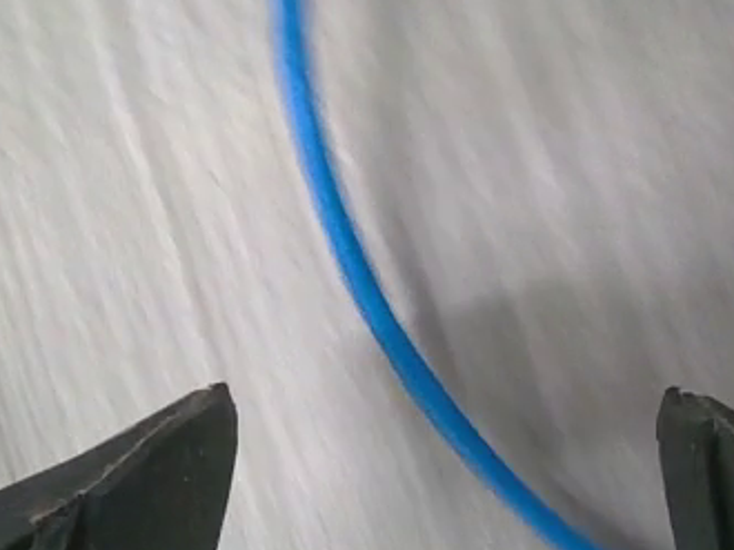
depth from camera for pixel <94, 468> about 4 in
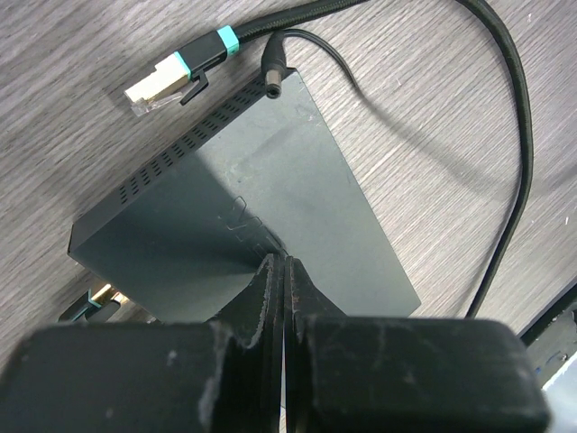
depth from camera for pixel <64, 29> about 4 in
